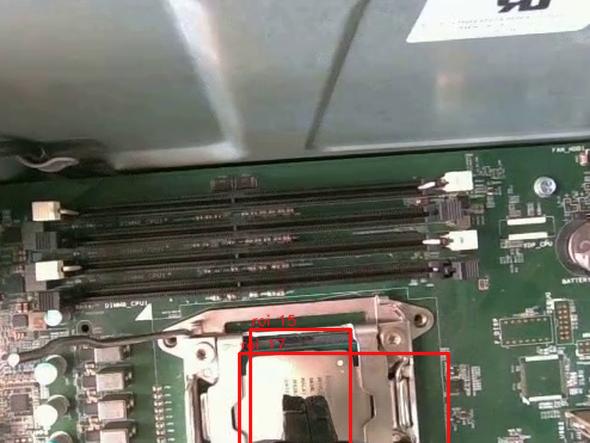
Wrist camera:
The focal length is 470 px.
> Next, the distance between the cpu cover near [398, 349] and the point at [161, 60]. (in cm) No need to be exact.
Approximately 13 centimeters.
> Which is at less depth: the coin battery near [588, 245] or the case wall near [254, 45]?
The case wall.
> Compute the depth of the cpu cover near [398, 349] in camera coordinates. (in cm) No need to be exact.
Approximately 17 centimeters.
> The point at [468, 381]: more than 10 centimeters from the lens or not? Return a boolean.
True
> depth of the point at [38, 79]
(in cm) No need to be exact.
Approximately 10 centimeters.
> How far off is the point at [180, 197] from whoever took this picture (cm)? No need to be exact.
Approximately 18 centimeters.
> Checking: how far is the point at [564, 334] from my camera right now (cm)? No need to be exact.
Approximately 18 centimeters.
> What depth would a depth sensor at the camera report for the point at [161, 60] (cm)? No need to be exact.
Approximately 9 centimeters.
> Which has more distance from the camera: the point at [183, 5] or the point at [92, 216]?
The point at [92, 216].
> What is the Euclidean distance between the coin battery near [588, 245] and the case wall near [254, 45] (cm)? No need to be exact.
Approximately 16 centimeters.
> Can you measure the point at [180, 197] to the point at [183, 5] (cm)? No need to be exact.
Approximately 11 centimeters.
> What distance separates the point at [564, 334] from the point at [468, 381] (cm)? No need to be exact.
Approximately 4 centimeters.
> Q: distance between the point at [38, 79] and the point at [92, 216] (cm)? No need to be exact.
Approximately 9 centimeters.
